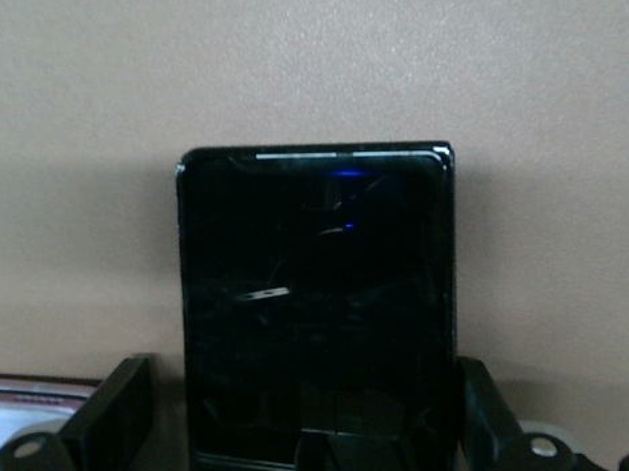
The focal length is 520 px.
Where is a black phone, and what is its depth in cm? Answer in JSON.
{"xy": [319, 245], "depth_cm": 11.9}
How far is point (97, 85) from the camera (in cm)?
13.9
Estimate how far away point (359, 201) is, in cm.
11.7
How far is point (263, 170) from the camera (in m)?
0.119
